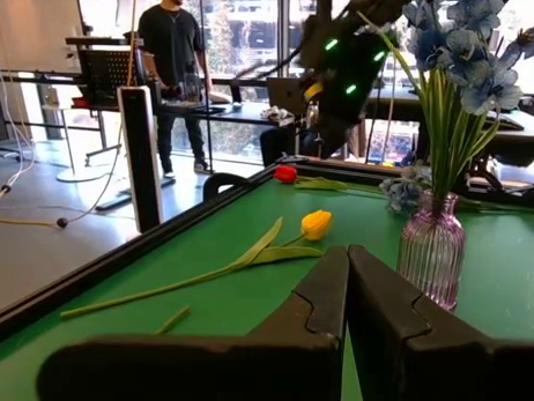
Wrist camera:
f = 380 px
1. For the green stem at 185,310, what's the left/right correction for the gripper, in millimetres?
left by 136
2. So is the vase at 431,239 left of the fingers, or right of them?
right
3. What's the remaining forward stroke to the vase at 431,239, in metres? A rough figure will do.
0.21
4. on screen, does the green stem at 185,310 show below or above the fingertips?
Below
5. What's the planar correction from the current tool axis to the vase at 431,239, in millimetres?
right by 99 and down by 98
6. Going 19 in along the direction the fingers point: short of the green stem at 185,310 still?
No
